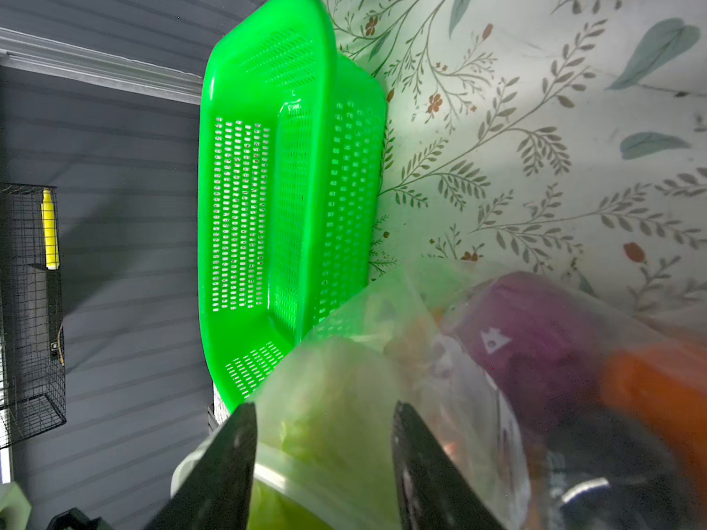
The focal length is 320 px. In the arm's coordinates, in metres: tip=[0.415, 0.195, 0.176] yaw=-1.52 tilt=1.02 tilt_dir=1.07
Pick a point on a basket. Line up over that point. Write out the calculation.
Basket: at (292, 107)
Spot straight below the gripper: (538, 329)
Offset right in the image: about -0.266 m
Offset up in the image: about 0.207 m
Image right, in the arm's axes = (cos(yaw), sin(yaw)) = (cos(-1.52), sin(-1.52)) = (0.051, -0.999)
Image up, in the arm's axes = (-sin(yaw), cos(yaw)) = (0.999, 0.051)
Move = offset right * image right + offset up * image up = -0.266 * (0.051, -0.999) + 0.207 * (0.999, 0.051) = (0.193, 0.276) m
Target = tip + move = (0.415, 0.195) + (0.193, 0.276) = (0.608, 0.471) m
Distance to move = sqrt(0.193^2 + 0.276^2) = 0.337 m
Lined up to begin with (within 0.02 m)? 0.337 >= 0.02, so no
